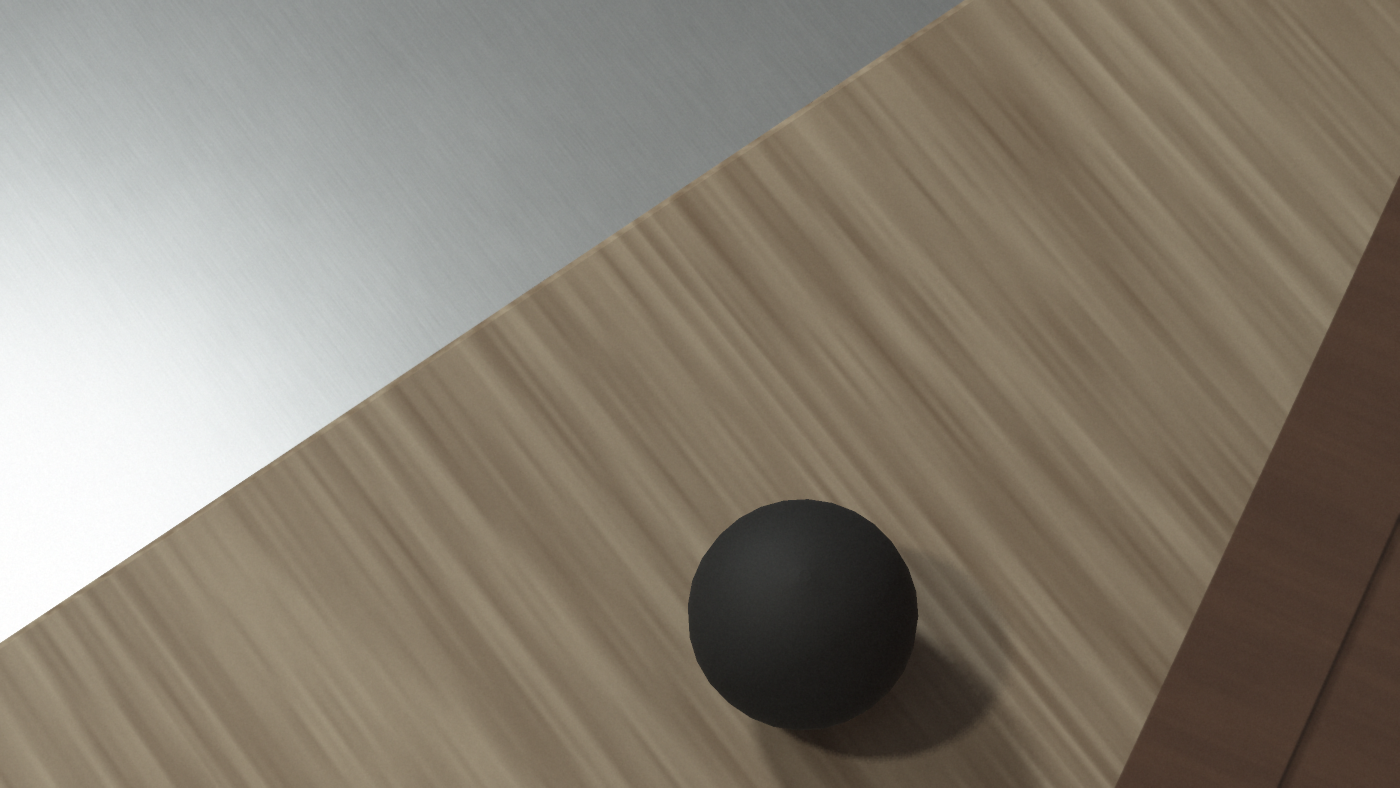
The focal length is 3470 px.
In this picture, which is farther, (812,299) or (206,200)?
(206,200)

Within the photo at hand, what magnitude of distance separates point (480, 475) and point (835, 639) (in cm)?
9.1

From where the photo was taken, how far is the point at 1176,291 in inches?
27.31

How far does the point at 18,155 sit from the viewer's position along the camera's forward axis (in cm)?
150.2

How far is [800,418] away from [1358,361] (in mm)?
346

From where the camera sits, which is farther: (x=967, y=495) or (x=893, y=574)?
(x=967, y=495)

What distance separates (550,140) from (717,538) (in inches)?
34.38

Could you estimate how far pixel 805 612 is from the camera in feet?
2.05

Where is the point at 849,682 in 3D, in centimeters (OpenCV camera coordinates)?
(2.7, 5.2, 62.9)

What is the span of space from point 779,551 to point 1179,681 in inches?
11.89

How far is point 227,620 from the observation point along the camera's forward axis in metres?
0.67

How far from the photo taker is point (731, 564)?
0.63 meters

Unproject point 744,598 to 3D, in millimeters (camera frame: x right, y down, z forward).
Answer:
(8, 37, 627)

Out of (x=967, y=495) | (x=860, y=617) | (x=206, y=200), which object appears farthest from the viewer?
(x=206, y=200)

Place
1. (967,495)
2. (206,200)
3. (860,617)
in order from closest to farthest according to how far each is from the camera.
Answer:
(860,617) → (967,495) → (206,200)

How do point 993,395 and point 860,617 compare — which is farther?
point 993,395

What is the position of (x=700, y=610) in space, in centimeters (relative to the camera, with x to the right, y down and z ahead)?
(0.0, 4.0, 63.6)

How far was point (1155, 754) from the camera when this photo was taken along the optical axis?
32.5 centimetres

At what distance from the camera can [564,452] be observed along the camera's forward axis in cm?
68.1

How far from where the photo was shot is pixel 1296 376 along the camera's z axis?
0.69 metres

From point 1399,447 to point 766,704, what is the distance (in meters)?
0.30

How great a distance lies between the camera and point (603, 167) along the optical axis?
1498mm

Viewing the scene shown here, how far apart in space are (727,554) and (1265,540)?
305 millimetres
